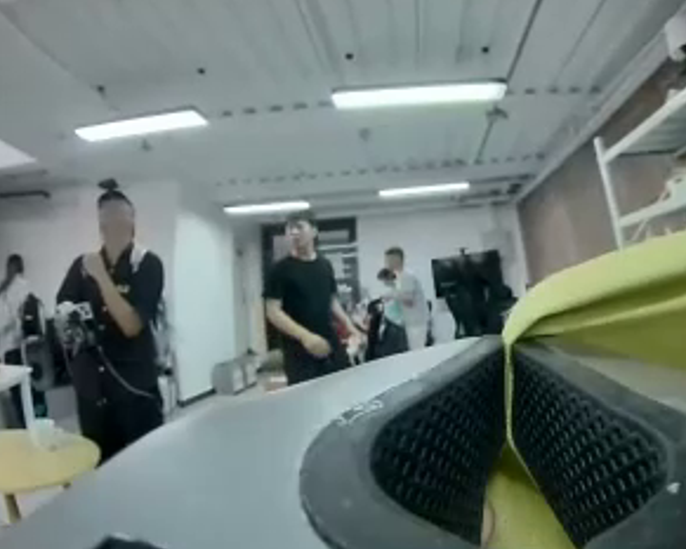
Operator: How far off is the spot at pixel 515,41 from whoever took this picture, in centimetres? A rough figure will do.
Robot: About 190 centimetres from the camera.
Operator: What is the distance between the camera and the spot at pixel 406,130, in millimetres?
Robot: Looks like 3645 millimetres.
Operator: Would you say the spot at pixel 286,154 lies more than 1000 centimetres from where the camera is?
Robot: No
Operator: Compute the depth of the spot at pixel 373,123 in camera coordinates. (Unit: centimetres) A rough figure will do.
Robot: Approximately 348 centimetres.
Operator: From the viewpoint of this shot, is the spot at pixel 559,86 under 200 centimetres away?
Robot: No
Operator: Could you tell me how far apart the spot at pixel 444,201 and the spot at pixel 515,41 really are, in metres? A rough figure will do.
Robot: Looks like 3.96 metres.
